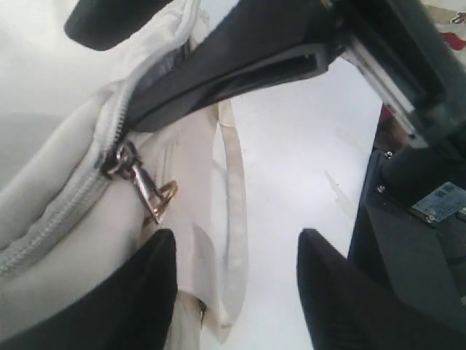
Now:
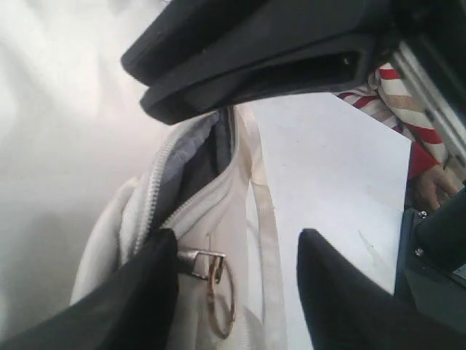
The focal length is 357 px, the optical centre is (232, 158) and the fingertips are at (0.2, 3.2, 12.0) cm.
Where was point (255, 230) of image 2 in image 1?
[223, 171]
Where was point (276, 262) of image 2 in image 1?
[242, 198]
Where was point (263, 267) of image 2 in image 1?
[229, 202]
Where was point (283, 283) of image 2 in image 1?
[247, 214]
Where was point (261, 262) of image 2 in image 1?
[227, 199]
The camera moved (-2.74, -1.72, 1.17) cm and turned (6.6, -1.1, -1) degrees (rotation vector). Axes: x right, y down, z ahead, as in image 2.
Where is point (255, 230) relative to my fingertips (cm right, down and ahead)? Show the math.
Same point in image 1: (223, 171)
Lens distortion: small
Corrected for the turn = (223, 171) rotated by (-6.6, 1.1, 1) degrees = (229, 212)
Parallax in x = 229 - 255 = -26 px
Pixels from centre = 229 - 232 = -3 px
Depth = (focal length * move right - pixels from centre * move ahead) / parallax = (357 * (-2.74) - (-3) * 1.17) / (-26) = (-978.18 - (-3.51)) / (-26) = -974.67 / (-26) = 37.5 cm
Right of the camera = (x - centre x) * depth / focal length = (255 - 232) * 37.5 / 357 = 2.4 cm
Down from the camera = (y - centre y) * depth / focal length = (230 - 158) * 37.5 / 357 = 7.6 cm
Offset = (right, down, depth) - fingertips = (2.4, 7.6, 37.5) - (0.2, 3.2, 12.0) = (2.2, 4.4, 25.5) cm
Between the fingers? no
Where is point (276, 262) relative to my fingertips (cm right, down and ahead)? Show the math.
Same point in image 1: (242, 198)
Lens distortion: small
Corrected for the turn = (242, 198) rotated by (-6.6, 1.1, 1) degrees = (248, 241)
Parallax in x = 248 - 276 = -28 px
Pixels from centre = 248 - 232 = 16 px
Depth = (focal length * move right - pixels from centre * move ahead) / parallax = (357 * (-2.74) - 16 * 1.17) / (-28) = (-978.18 - 18.72) / (-28) = -996.9 / (-28) = 35.6 cm
Right of the camera = (x - centre x) * depth / focal length = (276 - 232) * 35.6 / 357 = 4.4 cm
Down from the camera = (y - centre y) * depth / focal length = (262 - 158) * 35.6 / 357 = 10.4 cm
Offset = (right, down, depth) - fingertips = (4.4, 10.4, 35.6) - (0.2, 3.2, 12.0) = (4.2, 7.2, 23.6) cm
Between the fingers? no
